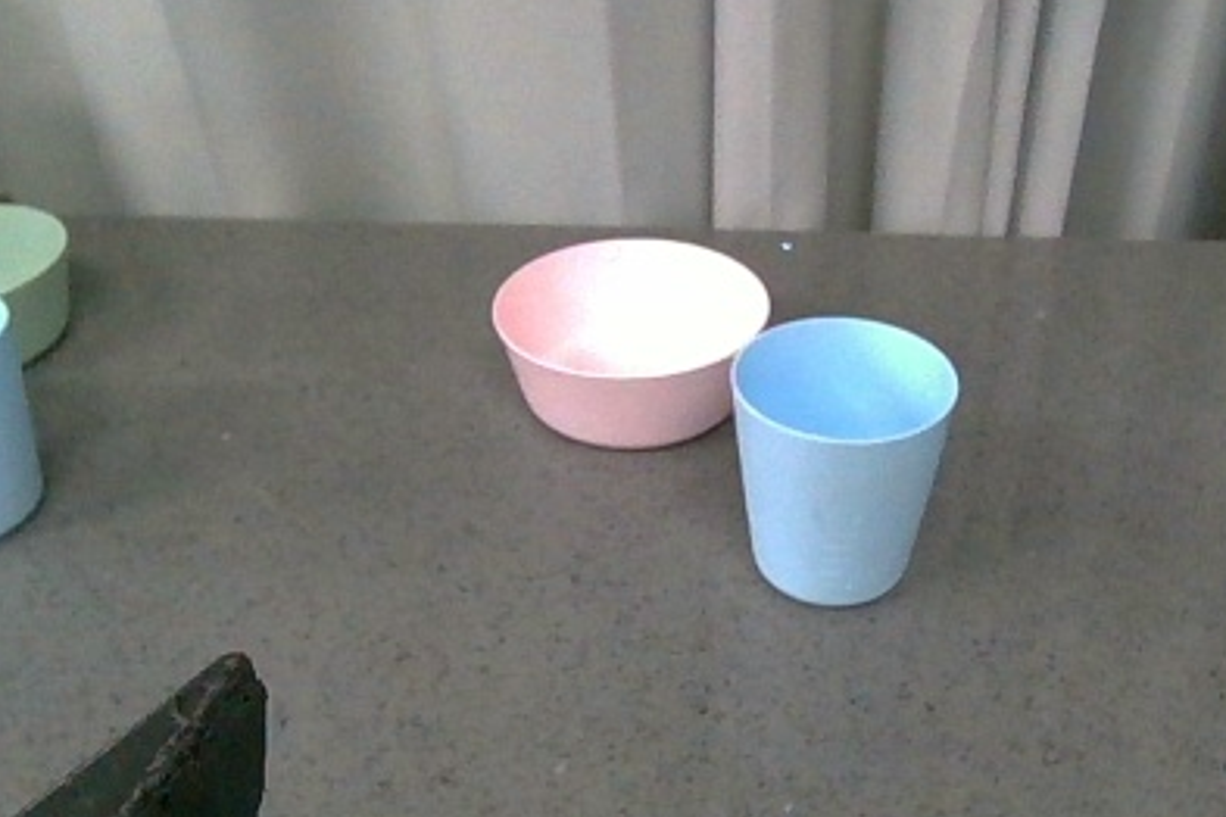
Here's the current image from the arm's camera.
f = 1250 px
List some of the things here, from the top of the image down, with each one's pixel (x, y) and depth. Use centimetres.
- pink bowl: [616, 344]; 60.0 cm
- light blue cup: [840, 422]; 47.0 cm

